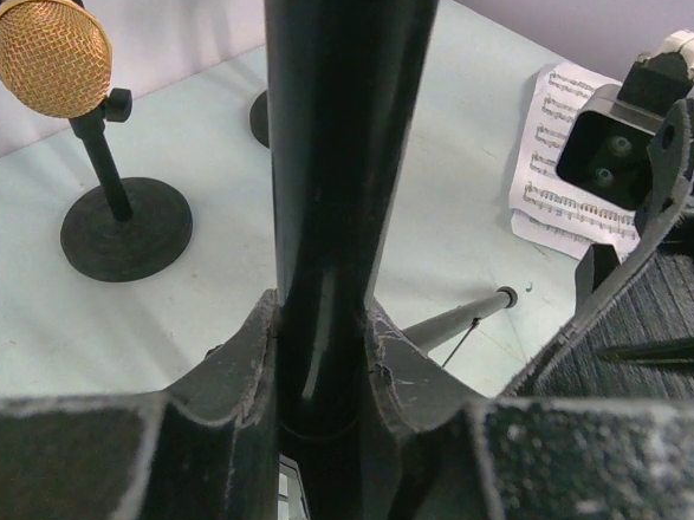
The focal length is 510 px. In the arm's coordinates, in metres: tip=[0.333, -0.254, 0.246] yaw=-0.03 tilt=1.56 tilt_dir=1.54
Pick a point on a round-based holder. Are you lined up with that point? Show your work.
Round-based holder: at (117, 251)
Going straight down, the gripper lands at: (311, 499)
Error right in the picture ~ -0.169 m
Error up in the picture ~ 0.186 m
Picture right, in the arm's axes = (cos(yaw), sin(yaw)) = (cos(-0.03), sin(-0.03)) = (1.000, -0.030)
Picture up, in the arm's axes = (-sin(yaw), cos(yaw)) = (0.030, 1.000)
Move = error right * picture right + error up * picture up = -0.169 * (1.000, -0.030) + 0.186 * (0.030, 1.000) = (-0.163, 0.191) m
Target = tip + move = (0.333, -0.254) + (-0.163, 0.191) = (0.170, -0.063) m
Distance to move = sqrt((-0.163)**2 + 0.191**2) = 0.251 m
Lined up (within 0.02 m)? 0.251 >= 0.02, so no
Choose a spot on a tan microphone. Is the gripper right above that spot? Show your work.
Tan microphone: at (49, 41)
Going straight down, the gripper lands at: (311, 499)
Error right in the picture ~ -0.115 m
Error up in the picture ~ 0.115 m
Picture right, in the arm's axes = (cos(yaw), sin(yaw)) = (cos(-0.03), sin(-0.03)) = (1.000, -0.030)
Picture up, in the arm's axes = (-sin(yaw), cos(yaw)) = (0.030, 1.000)
Move = error right * picture right + error up * picture up = -0.115 * (1.000, -0.030) + 0.115 * (0.030, 1.000) = (-0.112, 0.118) m
Target = tip + move = (0.333, -0.254) + (-0.112, 0.118) = (0.221, -0.136) m
Distance to move = sqrt((-0.112)**2 + 0.118**2) = 0.163 m
Lined up (within 0.02 m)? 0.163 >= 0.02, so no
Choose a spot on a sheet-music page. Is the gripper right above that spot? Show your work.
Sheet-music page: at (563, 219)
Going straight down, the gripper lands at: (311, 499)
Error right in the picture ~ 0.242 m
Error up in the picture ~ 0.252 m
Picture right, in the arm's axes = (cos(yaw), sin(yaw)) = (cos(-0.03), sin(-0.03)) = (1.000, -0.030)
Picture up, in the arm's axes = (-sin(yaw), cos(yaw)) = (0.030, 1.000)
Move = error right * picture right + error up * picture up = 0.242 * (1.000, -0.030) + 0.252 * (0.030, 1.000) = (0.250, 0.245) m
Target = tip + move = (0.333, -0.254) + (0.250, 0.245) = (0.583, -0.009) m
Distance to move = sqrt(0.250**2 + 0.245**2) = 0.350 m
Lined up (within 0.02 m)? 0.350 >= 0.02, so no
